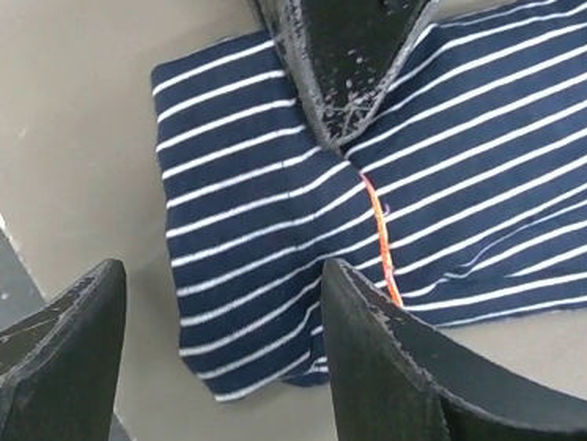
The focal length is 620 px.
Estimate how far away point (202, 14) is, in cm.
16.5
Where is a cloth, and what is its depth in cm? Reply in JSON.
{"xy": [548, 155], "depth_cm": 16.5}
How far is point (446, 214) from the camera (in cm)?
16.2
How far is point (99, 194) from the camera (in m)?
0.158
